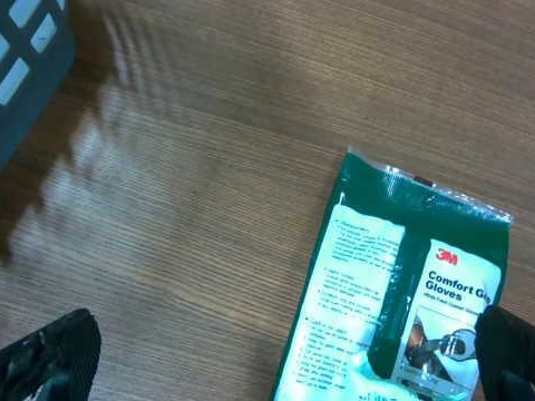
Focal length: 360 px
How far do the fingertips need to slide left or right to match up with the green glove pack? Answer in millimeters. Leave out the unit. Positive means right. 79
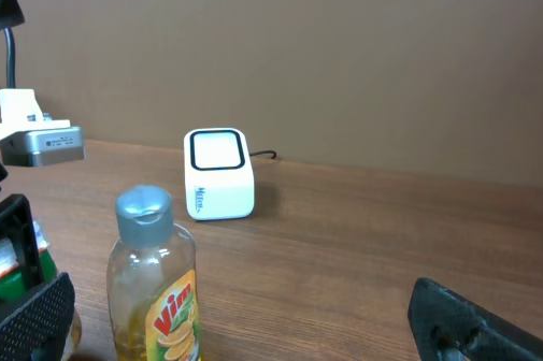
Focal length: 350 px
How far do the fingertips need to slide left or right to match up with the bottle seen at (151, 270)? Answer in millimeters. Leave out the unit. Positive means right. -52
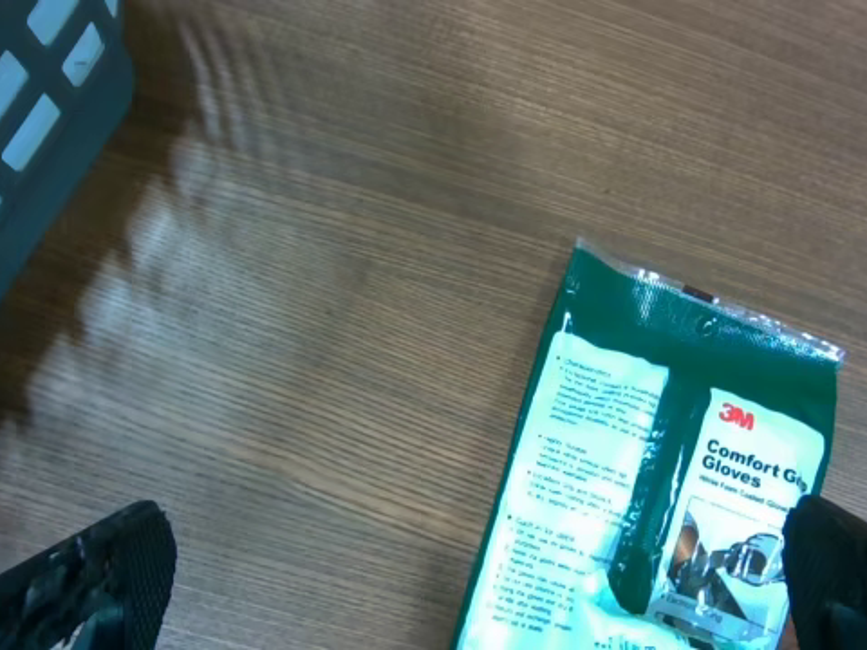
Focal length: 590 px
How far do the fingertips need to slide left or right to match up with the green glove pack? Answer in millimeters. Leave out the unit. Positive means right. 79
